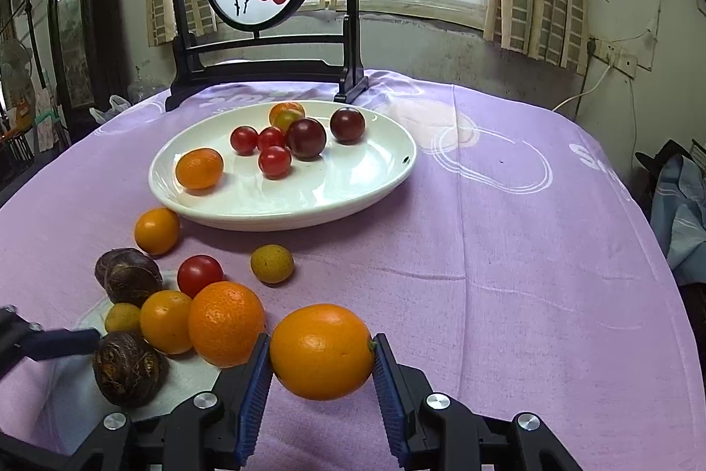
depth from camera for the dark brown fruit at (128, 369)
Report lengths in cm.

13.4 centimeters

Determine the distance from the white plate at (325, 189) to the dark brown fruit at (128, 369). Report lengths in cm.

20.5 centimeters

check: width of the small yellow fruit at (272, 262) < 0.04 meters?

yes

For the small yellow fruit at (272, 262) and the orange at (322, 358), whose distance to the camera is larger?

the small yellow fruit

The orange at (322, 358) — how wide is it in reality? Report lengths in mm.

36 millimeters

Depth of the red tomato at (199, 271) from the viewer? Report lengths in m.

0.181 meters

